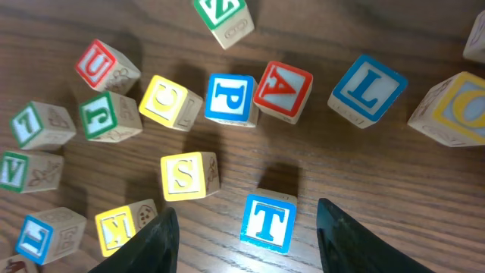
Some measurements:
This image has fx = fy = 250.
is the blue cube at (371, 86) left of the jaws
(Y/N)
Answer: N
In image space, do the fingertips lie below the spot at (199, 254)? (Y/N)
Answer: N
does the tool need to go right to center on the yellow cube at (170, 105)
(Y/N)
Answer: N
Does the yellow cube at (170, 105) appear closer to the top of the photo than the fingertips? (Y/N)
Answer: Y
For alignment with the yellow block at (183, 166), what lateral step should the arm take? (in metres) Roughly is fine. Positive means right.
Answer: -0.04
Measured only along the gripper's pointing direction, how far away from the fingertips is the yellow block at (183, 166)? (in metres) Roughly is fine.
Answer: 0.07
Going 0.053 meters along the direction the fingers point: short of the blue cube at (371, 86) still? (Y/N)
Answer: Y
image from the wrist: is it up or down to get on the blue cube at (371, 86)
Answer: up
